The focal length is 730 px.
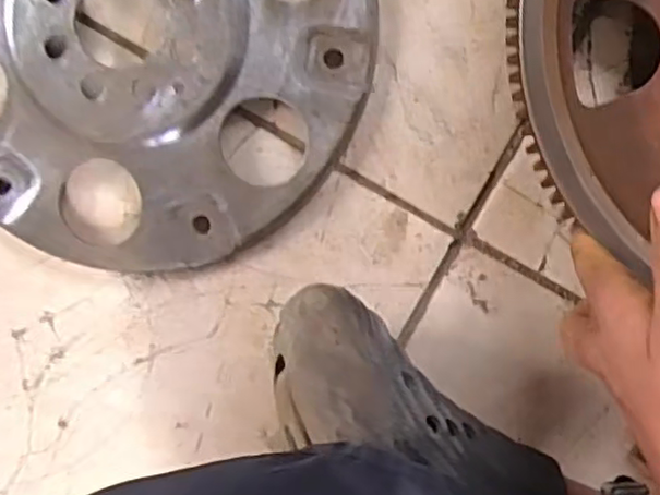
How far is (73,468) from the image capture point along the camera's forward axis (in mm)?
465

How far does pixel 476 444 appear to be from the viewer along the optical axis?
34.4 cm

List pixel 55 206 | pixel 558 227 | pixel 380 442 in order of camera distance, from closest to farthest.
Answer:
pixel 380 442 < pixel 558 227 < pixel 55 206

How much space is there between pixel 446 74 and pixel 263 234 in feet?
0.439

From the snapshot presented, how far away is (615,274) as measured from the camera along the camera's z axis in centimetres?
27.8

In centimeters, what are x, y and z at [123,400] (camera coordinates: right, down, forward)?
(-11.5, 8.7, 45.0)

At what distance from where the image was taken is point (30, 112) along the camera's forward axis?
1.396ft

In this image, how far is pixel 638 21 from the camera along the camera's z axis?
1.145 feet

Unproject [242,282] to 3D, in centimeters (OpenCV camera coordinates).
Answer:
(-4.7, 1.9, 42.5)

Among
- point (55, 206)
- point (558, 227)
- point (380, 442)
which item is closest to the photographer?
point (380, 442)

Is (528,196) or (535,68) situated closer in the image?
(535,68)

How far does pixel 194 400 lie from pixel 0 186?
6.40 inches

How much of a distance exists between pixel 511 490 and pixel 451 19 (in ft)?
0.786

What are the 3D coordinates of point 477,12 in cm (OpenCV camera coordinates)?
(7.8, -12.5, 37.1)

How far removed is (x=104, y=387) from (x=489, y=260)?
0.234 meters

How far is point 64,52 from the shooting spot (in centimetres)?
41.2

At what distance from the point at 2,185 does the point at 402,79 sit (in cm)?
23.4

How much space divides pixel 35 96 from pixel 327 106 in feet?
0.525

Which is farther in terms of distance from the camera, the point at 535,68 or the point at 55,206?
the point at 55,206

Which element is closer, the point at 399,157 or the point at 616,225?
the point at 616,225

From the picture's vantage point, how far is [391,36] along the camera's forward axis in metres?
0.379

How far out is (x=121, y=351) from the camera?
0.447m

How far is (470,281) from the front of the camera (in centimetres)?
39.4
